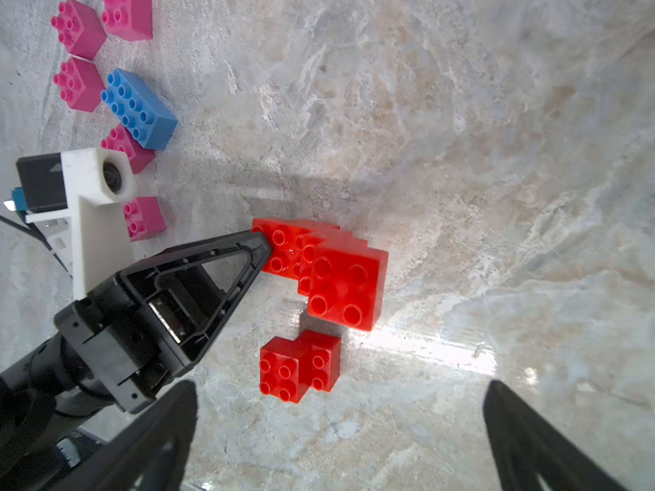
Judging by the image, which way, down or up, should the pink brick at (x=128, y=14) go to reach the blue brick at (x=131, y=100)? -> Down.
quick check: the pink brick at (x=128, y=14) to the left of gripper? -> Yes.
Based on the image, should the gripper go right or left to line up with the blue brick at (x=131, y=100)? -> Left.
